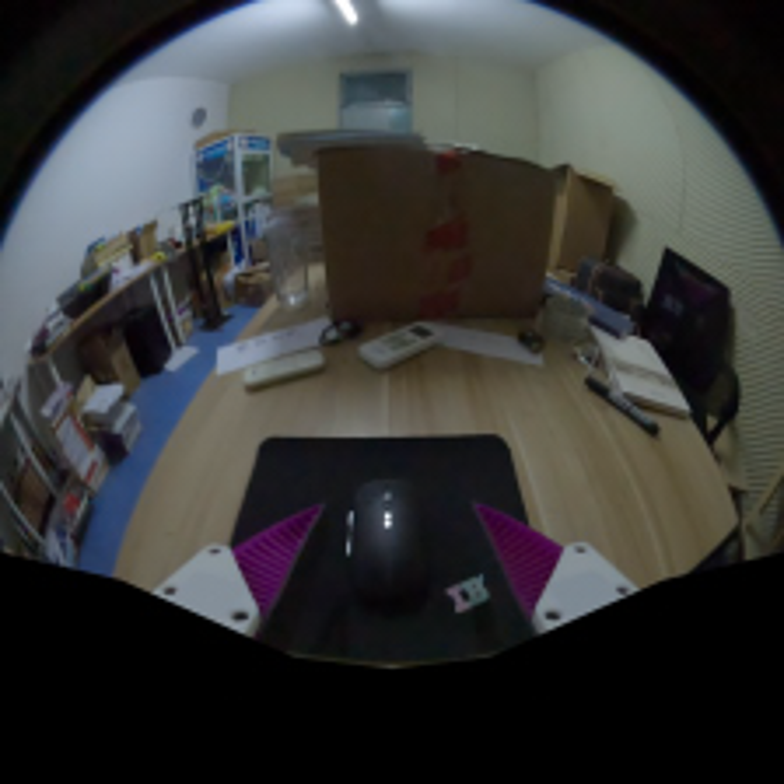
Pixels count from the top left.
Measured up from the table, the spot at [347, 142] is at 0.320 m.
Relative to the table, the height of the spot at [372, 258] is 0.119 m.
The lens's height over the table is 0.238 m.
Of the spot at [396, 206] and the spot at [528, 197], the spot at [528, 197] is higher.
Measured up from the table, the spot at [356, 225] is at 0.176 m.
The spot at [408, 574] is 0.049 m above the table.
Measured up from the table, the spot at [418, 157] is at 0.287 m.
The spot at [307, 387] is 0.000 m above the table.
